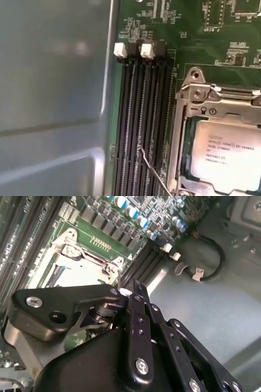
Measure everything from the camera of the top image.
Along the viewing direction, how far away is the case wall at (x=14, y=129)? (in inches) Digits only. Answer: 5.4
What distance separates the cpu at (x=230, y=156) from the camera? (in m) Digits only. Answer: 0.163
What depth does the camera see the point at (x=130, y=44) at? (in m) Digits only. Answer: 0.183
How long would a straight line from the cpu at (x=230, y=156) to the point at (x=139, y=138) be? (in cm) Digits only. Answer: 6.6
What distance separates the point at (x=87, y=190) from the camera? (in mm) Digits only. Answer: 206
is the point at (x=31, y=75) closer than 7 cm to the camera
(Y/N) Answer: N
